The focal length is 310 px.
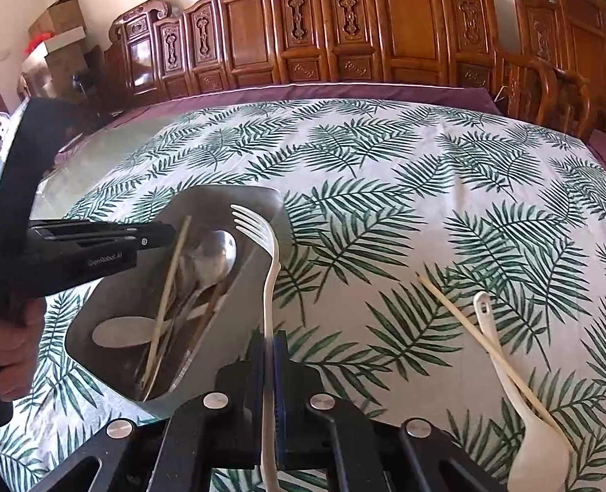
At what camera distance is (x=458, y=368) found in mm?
185

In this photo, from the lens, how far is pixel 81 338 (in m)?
0.188

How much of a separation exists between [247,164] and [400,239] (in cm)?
25.1

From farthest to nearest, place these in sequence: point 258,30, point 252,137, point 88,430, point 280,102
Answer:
point 258,30 > point 280,102 > point 252,137 > point 88,430

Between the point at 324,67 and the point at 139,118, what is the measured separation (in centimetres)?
89.8

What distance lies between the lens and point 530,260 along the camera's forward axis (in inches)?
9.47

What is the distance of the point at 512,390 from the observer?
162 mm

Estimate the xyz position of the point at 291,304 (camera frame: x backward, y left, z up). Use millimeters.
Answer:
(-244, 9, -47)

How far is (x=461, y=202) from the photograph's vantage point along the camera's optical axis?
0.311 metres

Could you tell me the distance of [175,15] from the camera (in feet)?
3.776

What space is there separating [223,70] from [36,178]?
4.695 ft

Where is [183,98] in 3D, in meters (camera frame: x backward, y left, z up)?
(-1.365, 0.590, 0.771)

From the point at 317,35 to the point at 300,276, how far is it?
119.2 cm

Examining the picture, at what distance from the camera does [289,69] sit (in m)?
1.168

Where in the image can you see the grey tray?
(270, 208)

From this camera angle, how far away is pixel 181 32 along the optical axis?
1203mm

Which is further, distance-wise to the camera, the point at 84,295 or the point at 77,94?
the point at 77,94

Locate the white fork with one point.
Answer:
(269, 294)

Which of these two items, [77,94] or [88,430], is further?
[77,94]
